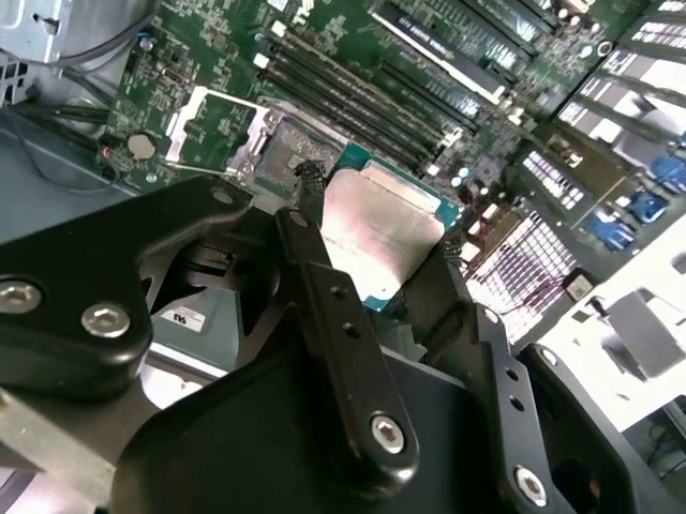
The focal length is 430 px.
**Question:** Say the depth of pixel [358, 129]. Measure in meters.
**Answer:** Looks like 0.324 meters.

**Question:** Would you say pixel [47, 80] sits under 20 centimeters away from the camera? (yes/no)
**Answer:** no

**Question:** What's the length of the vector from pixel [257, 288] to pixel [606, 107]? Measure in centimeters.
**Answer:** I get 27.0 centimeters.

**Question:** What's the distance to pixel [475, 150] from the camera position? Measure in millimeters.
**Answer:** 334 millimeters from the camera.

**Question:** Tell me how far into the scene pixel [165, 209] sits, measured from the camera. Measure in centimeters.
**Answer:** Pixel [165, 209] sits about 9.1 centimeters away.

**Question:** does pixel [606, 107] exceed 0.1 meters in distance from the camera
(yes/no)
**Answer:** yes

